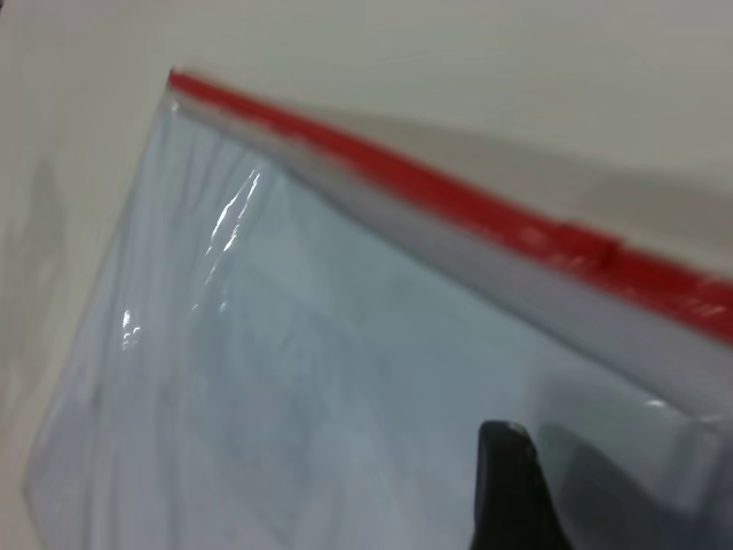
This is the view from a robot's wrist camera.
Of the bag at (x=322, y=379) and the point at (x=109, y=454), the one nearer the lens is the bag at (x=322, y=379).
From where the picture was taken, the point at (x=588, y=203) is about 156 millimetres away.
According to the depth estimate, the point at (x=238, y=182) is 268 millimetres from the camera.
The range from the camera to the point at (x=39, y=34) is 516 millimetres.
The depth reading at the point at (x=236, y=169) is 271 millimetres.
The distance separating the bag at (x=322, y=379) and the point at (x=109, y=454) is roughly 145 millimetres.
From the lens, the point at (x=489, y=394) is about 163 millimetres away.
